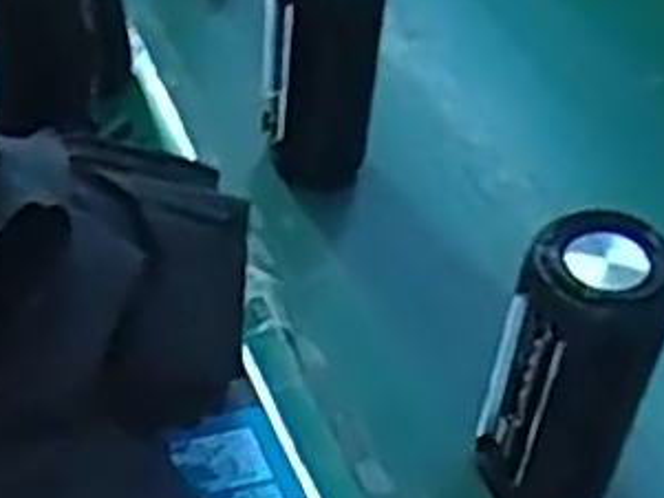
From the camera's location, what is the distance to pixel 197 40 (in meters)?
0.934

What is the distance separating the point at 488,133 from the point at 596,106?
9.5 centimetres

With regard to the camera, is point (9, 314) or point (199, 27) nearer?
point (9, 314)

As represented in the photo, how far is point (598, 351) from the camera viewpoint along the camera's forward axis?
0.515 meters

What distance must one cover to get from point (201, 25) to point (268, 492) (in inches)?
18.02

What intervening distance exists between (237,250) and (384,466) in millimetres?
154

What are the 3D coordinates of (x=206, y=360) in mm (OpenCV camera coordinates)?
(-48, 43, 491)

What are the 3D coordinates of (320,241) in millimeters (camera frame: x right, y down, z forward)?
(-6, -4, 731)

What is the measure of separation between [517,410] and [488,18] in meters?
0.468

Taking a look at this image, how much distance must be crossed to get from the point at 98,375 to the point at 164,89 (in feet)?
1.203

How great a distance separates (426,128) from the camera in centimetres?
81.7

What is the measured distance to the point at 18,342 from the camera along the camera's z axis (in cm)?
45.0

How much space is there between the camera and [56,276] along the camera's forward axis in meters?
0.451

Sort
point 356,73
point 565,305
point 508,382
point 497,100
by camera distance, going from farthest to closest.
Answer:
point 497,100 → point 356,73 → point 508,382 → point 565,305

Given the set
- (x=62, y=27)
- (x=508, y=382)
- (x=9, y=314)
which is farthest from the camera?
(x=62, y=27)

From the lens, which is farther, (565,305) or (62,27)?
(62,27)

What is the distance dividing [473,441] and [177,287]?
0.627 ft

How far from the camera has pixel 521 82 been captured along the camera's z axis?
0.897m

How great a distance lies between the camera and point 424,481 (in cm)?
59.0

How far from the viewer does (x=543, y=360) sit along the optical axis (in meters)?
0.537

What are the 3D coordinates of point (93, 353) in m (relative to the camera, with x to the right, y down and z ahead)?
(-0.087, 0.038, 0.466)

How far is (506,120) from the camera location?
0.857m
